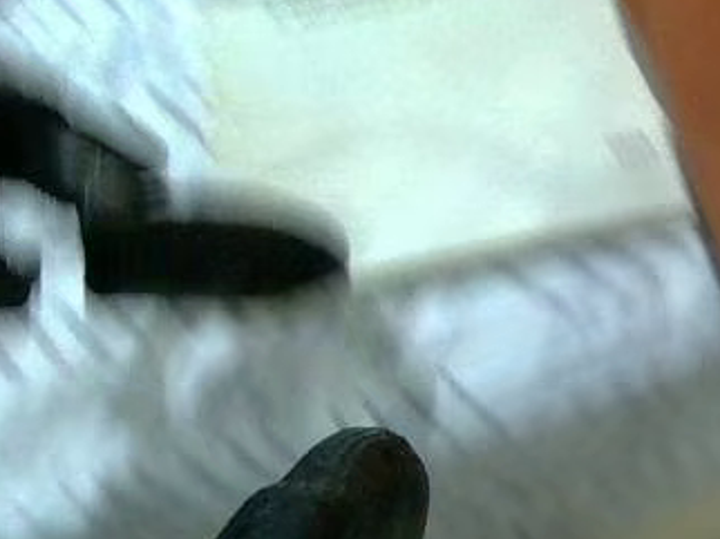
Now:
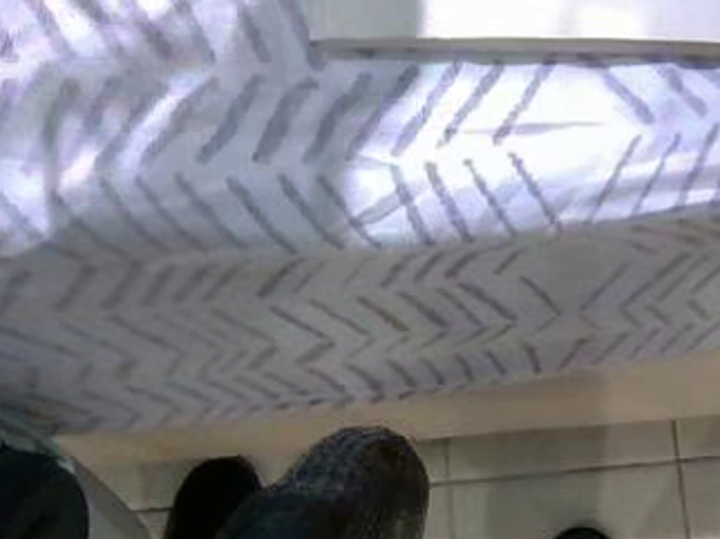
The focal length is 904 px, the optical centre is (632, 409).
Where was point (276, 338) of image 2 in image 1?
out of view
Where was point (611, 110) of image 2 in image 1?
[527, 303]
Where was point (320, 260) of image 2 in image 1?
hidden
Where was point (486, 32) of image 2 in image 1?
[394, 259]
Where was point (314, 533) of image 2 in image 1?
on the gripper
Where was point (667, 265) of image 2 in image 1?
[621, 428]
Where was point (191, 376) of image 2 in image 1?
out of view
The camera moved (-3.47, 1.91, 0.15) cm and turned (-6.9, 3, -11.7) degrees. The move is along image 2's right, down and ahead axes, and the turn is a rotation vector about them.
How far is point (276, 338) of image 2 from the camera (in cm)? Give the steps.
Same point in image 1: out of view, so can't triangulate
Estimated depth ≈ 38.3 cm
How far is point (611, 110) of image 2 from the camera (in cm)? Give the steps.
Same point in image 1: (527, 303)
Lens distortion: small
Corrected for the turn = (527, 303) rotated by (6.9, -3, 11.7) degrees = (512, 165)
Parallax in x = 512 - 611 = -99 px
Pixels from centre = 512 - 632 = -120 px
Depth = (focal length · move right - pixels from centre · move ahead) / parallax = (904 · (-3.47) - (-120) · 0.15) / (-99) = (-3136.88 - (-18)) / (-99) = -3118.88 / (-99) = 31.5 cm
